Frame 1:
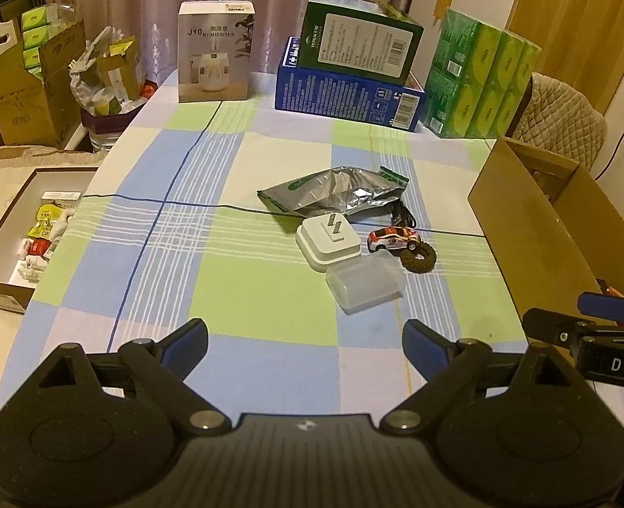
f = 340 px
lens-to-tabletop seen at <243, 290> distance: 13.5 inches.
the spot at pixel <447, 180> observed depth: 21.2 inches.
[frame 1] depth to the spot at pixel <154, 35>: 47.9 inches.
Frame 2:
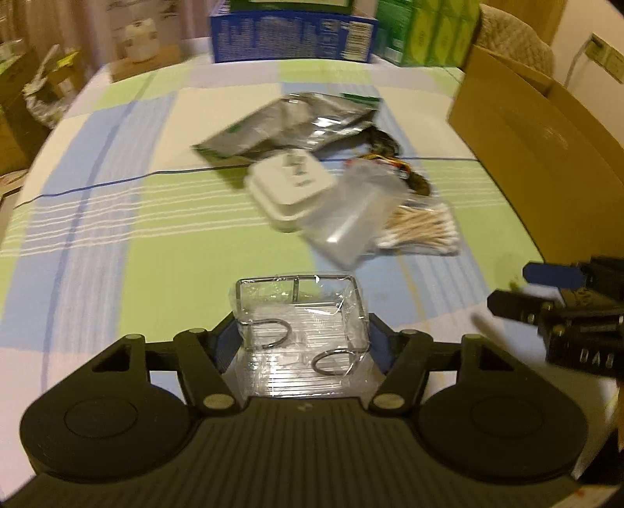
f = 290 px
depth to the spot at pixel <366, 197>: 8.6 inches.
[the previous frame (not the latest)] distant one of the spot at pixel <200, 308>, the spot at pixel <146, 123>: The spot at pixel <146, 123>.
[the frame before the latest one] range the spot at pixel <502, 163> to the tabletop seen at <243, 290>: 15.3 inches.
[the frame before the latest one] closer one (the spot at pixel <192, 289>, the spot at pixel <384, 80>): The spot at pixel <192, 289>.
